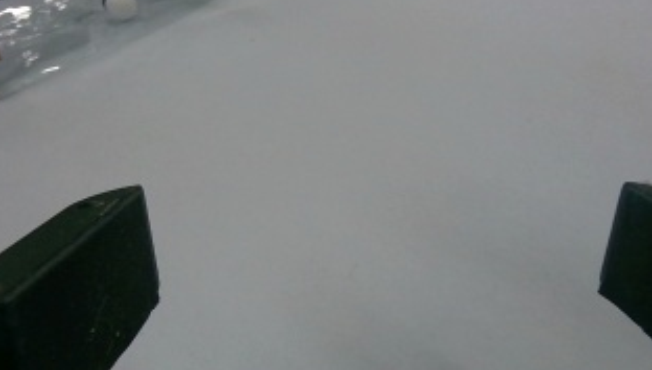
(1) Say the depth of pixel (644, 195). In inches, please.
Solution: 3.1 inches
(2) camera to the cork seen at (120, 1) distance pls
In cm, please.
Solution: 42.9 centimetres
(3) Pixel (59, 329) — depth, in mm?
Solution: 64 millimetres
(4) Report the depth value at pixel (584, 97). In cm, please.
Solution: 22.6 centimetres
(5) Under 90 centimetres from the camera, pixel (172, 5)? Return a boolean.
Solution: True
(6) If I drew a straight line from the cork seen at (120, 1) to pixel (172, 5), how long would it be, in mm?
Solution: 47 millimetres
